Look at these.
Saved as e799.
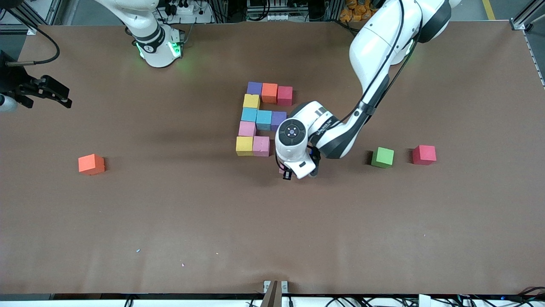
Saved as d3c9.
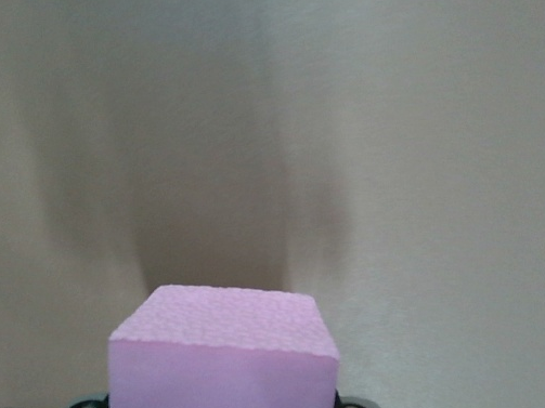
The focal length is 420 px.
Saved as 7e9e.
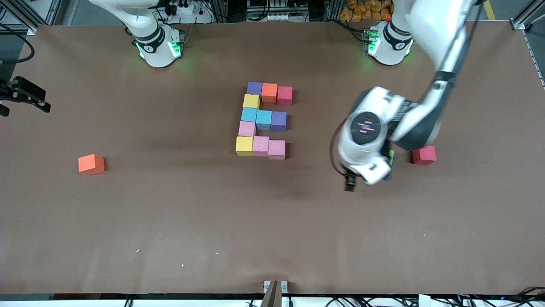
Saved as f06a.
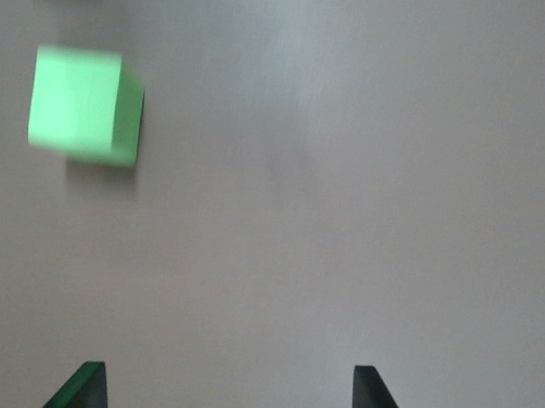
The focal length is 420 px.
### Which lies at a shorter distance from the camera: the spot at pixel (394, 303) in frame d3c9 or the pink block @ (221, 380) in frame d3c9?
The pink block @ (221, 380) in frame d3c9.

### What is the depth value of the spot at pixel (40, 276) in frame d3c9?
Approximately 20.7 cm.

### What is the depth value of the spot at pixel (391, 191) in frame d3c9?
Approximately 19.8 cm.

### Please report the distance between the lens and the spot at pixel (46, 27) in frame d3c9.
Approximately 19.6 cm.

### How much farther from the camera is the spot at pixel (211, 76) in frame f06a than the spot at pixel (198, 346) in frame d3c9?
24.2 cm.

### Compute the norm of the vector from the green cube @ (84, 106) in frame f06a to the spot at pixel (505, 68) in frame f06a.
Approximately 31.8 cm.

